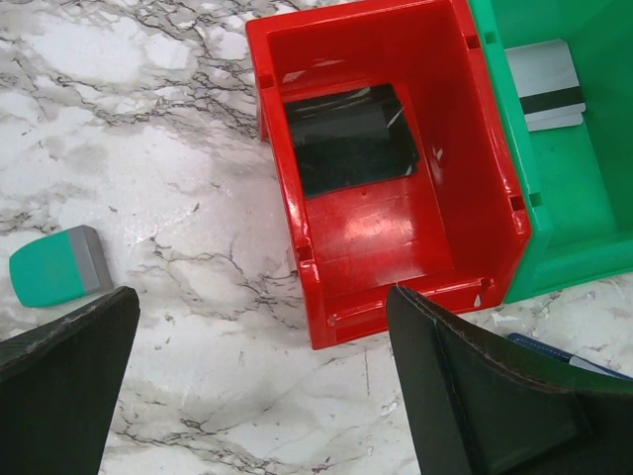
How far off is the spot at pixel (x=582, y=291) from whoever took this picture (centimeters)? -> 30.8 cm.
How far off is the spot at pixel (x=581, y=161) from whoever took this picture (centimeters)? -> 31.6 cm.
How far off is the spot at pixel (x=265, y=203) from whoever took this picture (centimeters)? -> 28.8 cm.
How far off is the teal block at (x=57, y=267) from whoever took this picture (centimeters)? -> 24.6 cm.
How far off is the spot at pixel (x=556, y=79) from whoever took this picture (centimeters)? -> 31.5 cm.
